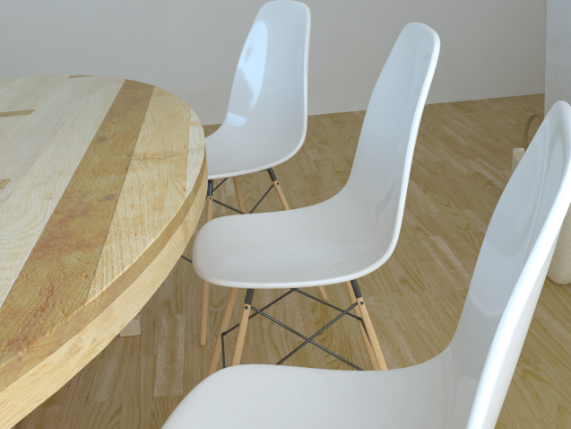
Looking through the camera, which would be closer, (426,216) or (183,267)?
(183,267)

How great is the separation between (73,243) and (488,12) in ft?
14.1

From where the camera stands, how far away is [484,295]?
102cm

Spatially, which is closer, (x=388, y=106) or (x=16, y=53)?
(x=388, y=106)

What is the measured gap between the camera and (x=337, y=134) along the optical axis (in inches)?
175

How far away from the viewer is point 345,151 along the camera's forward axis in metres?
4.10

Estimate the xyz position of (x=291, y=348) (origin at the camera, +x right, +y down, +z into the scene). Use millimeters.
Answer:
(15, 368, 2216)

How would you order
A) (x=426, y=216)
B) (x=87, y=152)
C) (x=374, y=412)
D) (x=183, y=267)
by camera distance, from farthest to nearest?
(x=426, y=216), (x=183, y=267), (x=87, y=152), (x=374, y=412)

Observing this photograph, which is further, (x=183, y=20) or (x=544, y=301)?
(x=183, y=20)

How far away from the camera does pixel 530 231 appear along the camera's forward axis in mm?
889

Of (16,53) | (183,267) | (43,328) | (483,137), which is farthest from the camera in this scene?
(16,53)

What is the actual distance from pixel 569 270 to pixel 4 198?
5.76 feet

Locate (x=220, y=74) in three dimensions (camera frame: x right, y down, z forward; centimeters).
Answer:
(-40, -85, 480)

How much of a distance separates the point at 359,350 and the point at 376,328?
0.44ft

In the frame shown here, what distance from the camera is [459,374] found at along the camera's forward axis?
3.50 ft

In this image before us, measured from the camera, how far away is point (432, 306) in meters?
2.41

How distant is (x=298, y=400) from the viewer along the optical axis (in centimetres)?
114

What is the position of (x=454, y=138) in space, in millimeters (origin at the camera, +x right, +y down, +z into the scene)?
(868, -395, 4182)

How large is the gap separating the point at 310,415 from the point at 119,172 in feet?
1.70

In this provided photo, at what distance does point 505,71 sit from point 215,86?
1786 mm

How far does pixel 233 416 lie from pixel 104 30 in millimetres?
3922

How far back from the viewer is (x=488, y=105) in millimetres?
4846

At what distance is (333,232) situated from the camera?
176cm
